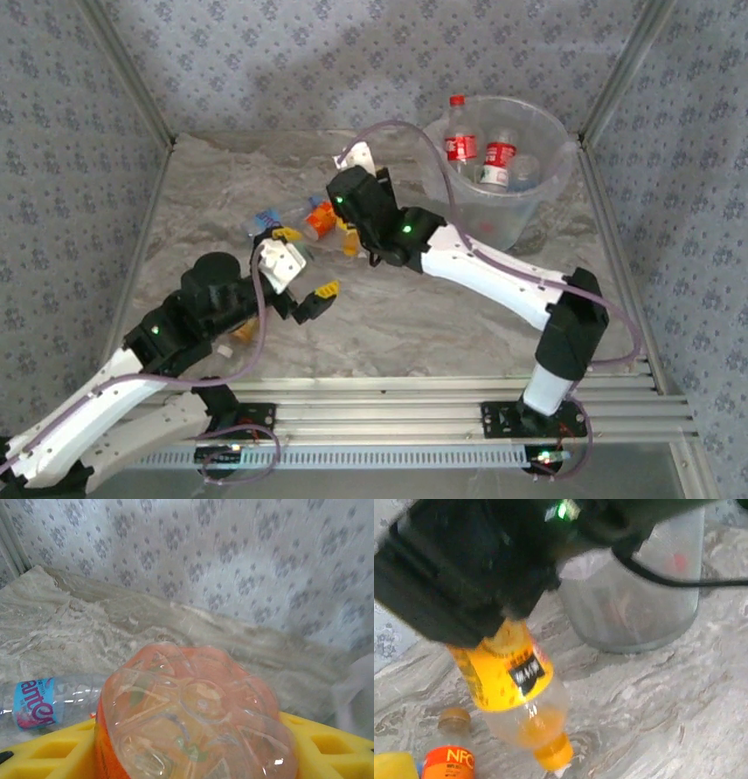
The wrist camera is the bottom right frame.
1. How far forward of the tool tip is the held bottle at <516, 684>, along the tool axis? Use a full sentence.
Moving straight along its axis, the tool tip reaches the level of the held bottle at <516, 684> after 12.7 cm.
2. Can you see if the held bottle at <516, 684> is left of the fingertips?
Yes.
